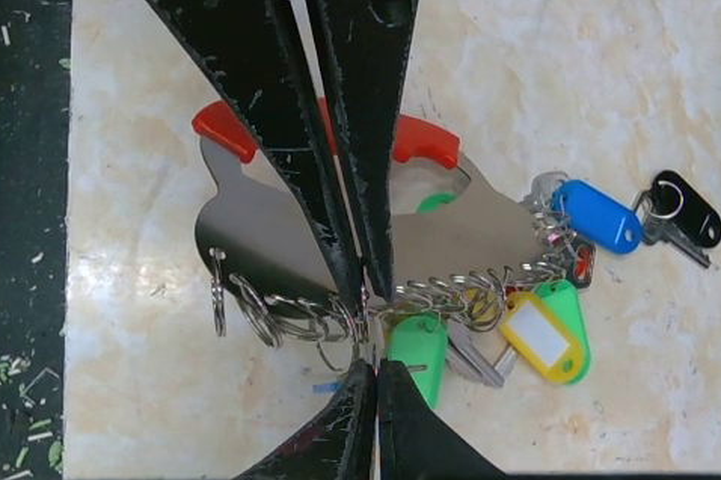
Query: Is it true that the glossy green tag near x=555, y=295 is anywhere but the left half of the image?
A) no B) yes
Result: B
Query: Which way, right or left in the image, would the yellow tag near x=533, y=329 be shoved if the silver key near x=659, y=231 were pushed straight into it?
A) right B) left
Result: B
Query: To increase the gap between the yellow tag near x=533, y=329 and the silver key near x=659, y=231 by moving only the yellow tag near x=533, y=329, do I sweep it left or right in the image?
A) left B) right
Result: A
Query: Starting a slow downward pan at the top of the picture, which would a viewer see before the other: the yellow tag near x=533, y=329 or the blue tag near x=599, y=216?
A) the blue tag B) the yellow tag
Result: A
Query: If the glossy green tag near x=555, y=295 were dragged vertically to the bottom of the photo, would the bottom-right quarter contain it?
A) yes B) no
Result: A
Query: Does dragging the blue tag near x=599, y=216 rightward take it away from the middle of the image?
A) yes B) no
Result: A
